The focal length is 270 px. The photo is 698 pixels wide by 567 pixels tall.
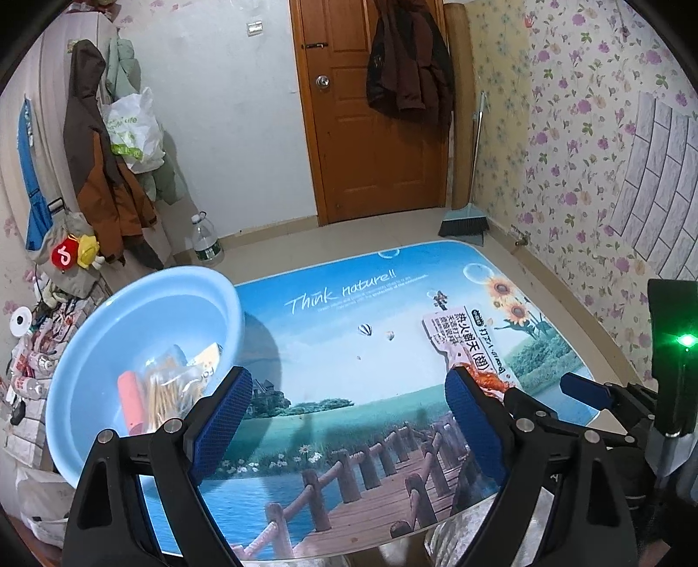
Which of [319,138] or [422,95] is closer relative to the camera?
[422,95]

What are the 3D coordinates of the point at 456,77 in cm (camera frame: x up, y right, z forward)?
(123.8, 61.2, 105.2)

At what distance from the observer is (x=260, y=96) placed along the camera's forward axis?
1071 mm

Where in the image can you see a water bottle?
[207,244]

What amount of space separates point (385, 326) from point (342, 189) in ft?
4.658

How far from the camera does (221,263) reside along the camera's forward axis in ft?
4.851

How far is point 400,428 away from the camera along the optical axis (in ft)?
0.681

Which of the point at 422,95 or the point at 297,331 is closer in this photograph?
the point at 297,331

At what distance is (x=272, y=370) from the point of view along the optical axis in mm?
266

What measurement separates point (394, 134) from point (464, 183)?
532 mm

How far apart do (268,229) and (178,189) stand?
632mm

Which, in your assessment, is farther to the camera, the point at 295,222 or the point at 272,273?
the point at 295,222

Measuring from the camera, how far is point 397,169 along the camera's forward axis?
1531mm

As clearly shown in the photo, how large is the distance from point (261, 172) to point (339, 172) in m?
0.455

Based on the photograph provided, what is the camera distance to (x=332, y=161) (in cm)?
141.3

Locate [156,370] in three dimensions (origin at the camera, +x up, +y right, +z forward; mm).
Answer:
(-73, -187, 205)

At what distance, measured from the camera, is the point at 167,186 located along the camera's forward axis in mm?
1023

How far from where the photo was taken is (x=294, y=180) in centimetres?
145.0

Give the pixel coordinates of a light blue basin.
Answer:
(109, 332)
